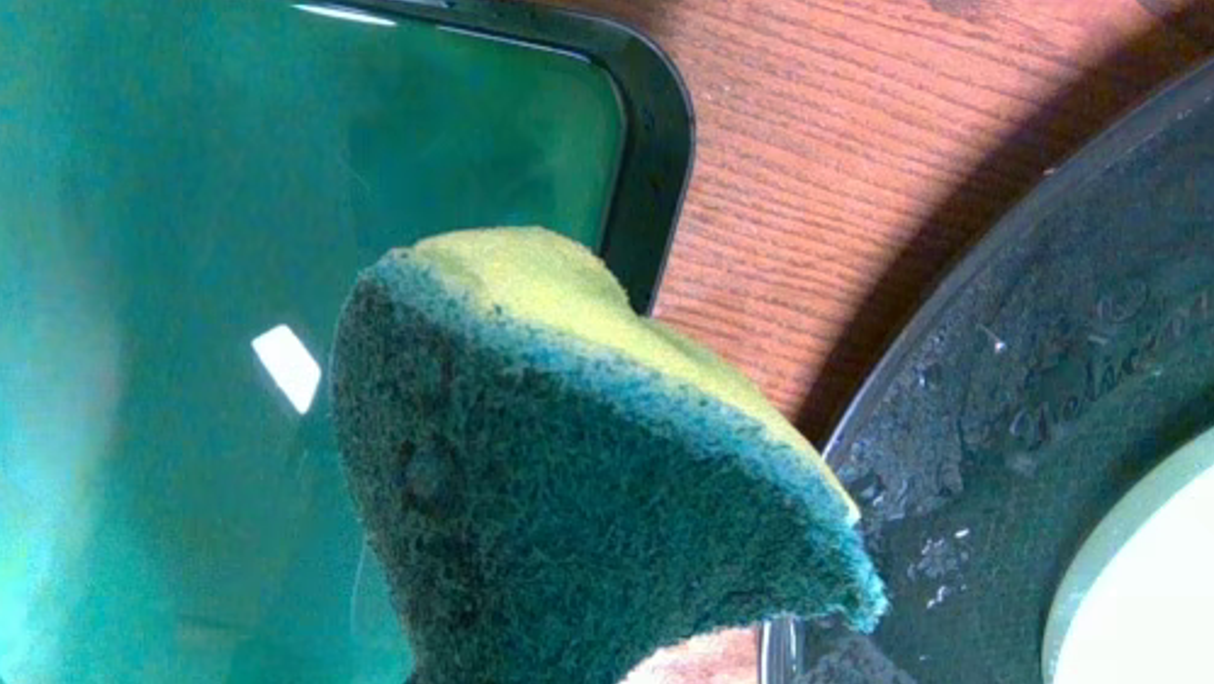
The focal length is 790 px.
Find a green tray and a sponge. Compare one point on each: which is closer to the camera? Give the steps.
Green tray: pixel (86, 171), depth ≈ 19.1 cm
Sponge: pixel (604, 509), depth ≈ 6.6 cm
Depths: 6.6 < 19.1
Closer to the camera: sponge
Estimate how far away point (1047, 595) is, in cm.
26.9
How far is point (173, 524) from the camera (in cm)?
23.6
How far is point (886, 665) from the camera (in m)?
0.273
